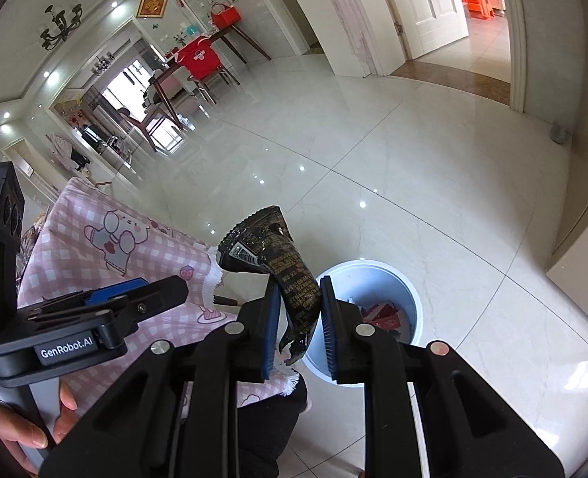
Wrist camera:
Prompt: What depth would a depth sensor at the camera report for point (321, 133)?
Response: 1.167 metres

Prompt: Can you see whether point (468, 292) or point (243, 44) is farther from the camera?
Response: point (243, 44)

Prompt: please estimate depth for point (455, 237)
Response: 0.629 metres

